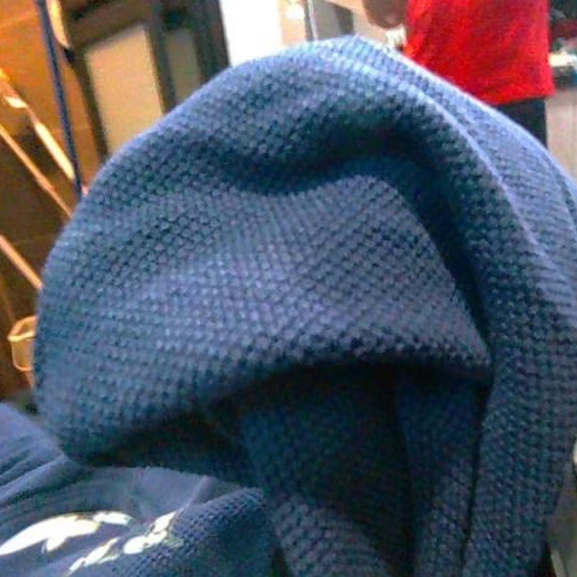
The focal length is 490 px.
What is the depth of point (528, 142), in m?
0.073
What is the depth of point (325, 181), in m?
0.061
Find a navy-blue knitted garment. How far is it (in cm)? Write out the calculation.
Pixel: (333, 294)
Edges: (97, 181), (574, 437)
Apparent size = √((574 − 97)² + (437 − 181)²) = 541 px
Actual size ≈ 6.6 cm
Distance = focal length × actual size ÷ apparent size = 490 × 6.6 ÷ 541 = 6.0 cm
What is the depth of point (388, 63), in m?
0.066
